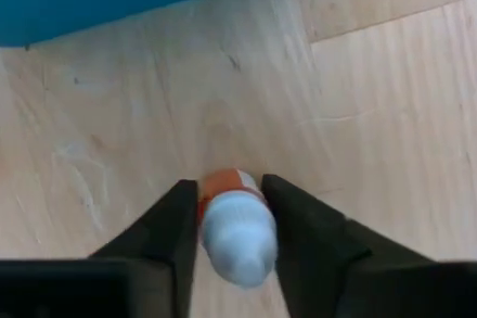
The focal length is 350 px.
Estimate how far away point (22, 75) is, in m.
0.11
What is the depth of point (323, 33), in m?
0.11
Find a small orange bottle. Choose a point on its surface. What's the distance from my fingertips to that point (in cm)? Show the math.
Where the fingertips would meet: pixel (233, 187), depth: about 10.9 cm
Small orange bottle: pixel (235, 215), depth: about 7.6 cm
Forward = object depth - fingertip depth = 7.6 - 10.9 = -3.3 cm
Right of the fingertips: about -0.3 cm
Down from the fingertips: about 0.1 cm
Straight-line distance = sqrt(forward^2 + right^2 + down^2) = sqrt((-3.3)^2 + (-0.3)^2 + 0.1^2) = 3.3 cm
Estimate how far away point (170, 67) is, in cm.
11.0
